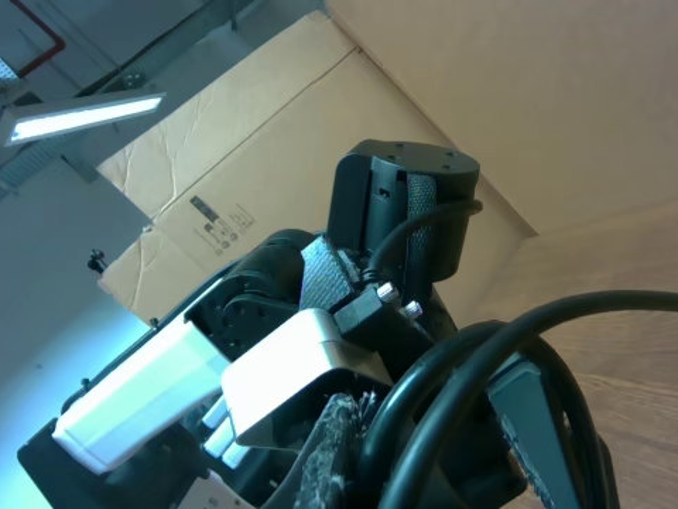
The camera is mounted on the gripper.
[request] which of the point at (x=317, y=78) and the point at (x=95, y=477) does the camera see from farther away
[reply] The point at (x=317, y=78)
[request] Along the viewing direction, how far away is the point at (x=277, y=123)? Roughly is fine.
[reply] Around 1035 mm
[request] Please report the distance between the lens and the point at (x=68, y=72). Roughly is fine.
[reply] Around 3019 mm
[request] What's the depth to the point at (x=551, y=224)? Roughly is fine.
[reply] Around 1031 mm
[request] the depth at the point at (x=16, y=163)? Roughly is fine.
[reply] Around 2808 mm
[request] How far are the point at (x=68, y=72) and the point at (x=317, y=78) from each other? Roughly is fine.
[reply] Around 2648 mm
